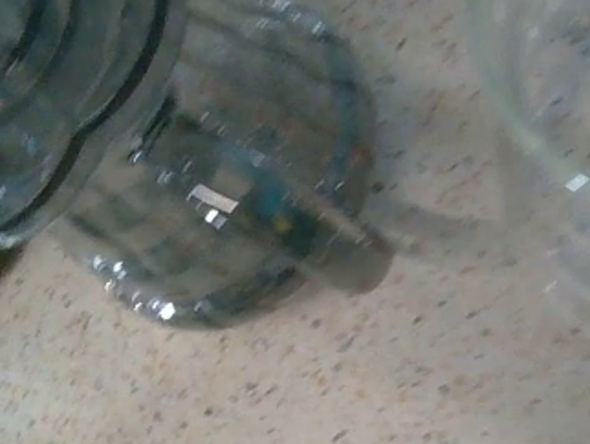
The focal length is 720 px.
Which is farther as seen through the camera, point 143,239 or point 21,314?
point 21,314

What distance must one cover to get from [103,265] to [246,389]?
63mm

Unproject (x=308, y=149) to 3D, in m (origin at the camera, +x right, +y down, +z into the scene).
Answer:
(0.004, -0.019, 0.196)

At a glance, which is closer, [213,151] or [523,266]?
[213,151]

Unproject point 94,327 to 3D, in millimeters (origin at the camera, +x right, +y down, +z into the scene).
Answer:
(-72, 39, 272)

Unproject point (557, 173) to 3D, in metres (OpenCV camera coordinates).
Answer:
(0.074, -0.014, 0.198)

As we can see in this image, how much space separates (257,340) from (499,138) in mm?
99

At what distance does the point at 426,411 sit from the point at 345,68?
104 mm

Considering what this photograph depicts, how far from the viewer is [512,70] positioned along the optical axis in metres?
0.214

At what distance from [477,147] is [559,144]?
0.081 feet

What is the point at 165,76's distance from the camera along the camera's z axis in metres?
0.151

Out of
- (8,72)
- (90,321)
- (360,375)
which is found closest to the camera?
(8,72)

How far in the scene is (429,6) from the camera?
0.774ft

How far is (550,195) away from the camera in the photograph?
19.7 centimetres

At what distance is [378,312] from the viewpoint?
0.215 meters

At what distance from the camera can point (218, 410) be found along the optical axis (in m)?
0.234

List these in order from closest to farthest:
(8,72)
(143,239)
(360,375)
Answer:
(8,72), (143,239), (360,375)

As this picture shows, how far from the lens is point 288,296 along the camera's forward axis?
0.218 m

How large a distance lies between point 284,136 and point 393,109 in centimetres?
5.8

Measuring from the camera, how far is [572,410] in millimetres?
177

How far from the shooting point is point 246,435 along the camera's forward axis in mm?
226

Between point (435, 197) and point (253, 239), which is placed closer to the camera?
point (253, 239)

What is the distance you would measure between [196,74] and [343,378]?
0.329 feet
